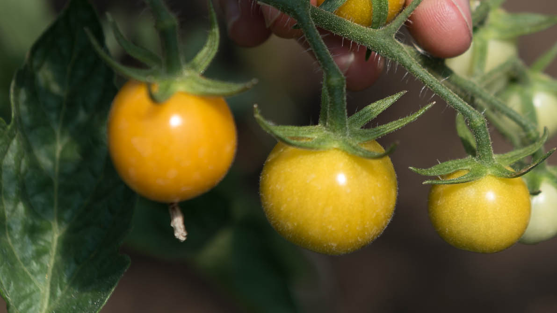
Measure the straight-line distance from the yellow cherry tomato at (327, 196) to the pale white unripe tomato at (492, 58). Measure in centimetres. 7.9 centimetres.
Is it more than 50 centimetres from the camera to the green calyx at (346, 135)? No.
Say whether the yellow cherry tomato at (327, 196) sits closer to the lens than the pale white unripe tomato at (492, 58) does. Yes.
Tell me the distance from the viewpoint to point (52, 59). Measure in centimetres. 24.2 centimetres.
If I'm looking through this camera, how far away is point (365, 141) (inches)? 9.4 inches.
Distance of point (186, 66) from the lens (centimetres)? 22.2 centimetres.
